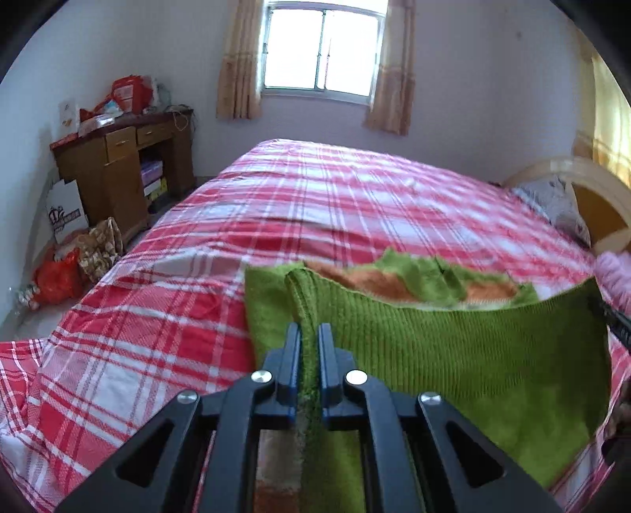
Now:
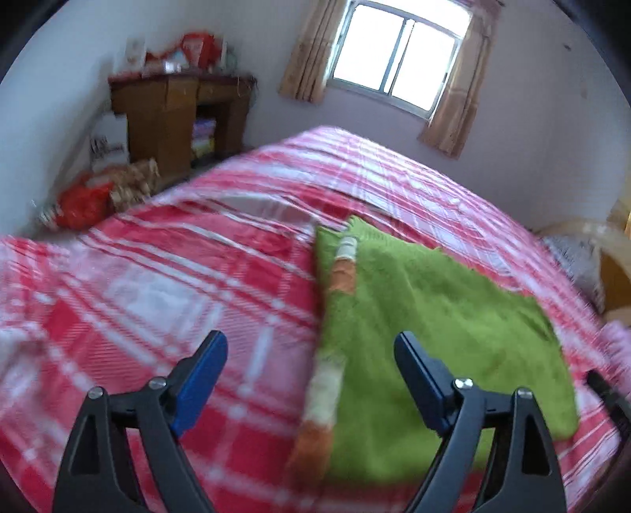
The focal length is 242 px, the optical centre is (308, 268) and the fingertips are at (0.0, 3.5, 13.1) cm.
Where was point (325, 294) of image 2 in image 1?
[257, 350]
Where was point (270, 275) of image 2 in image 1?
[202, 342]
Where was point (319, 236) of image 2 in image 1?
[248, 283]
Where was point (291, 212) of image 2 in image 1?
[219, 262]
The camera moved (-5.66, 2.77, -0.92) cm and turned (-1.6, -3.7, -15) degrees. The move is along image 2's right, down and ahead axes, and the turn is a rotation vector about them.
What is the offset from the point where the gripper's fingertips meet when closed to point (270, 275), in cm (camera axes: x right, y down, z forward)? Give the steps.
Match in image 1: (202, 342)
Lens distortion: too large to triangulate
Depth ≈ 19.7 cm
Right of the camera = (x - centre x) · depth / focal length = (270 - 308) · 19.7 / 242 = -3.1 cm
Down from the camera = (y - centre y) · depth / focal length = (275 - 268) · 19.7 / 242 = 0.6 cm
Offset = (right, down, depth) - fingertips = (-3.1, 0.6, 19.7) - (0.0, 3.5, 13.1) = (-3.1, -2.9, 6.6) cm
If I closed now, would that point be between the fingertips? no
